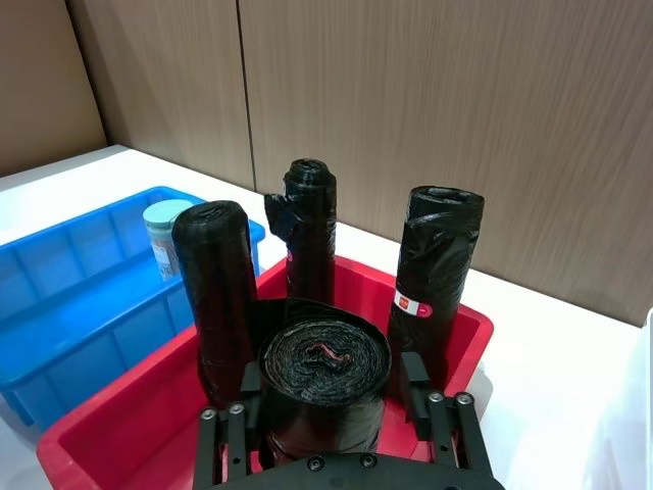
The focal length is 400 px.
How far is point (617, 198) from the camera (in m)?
0.349
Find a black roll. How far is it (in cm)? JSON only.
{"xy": [300, 214], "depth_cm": 28.9}
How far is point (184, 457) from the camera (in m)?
0.269
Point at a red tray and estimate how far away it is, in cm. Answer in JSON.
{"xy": [128, 439], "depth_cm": 24.8}
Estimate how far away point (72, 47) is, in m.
0.694
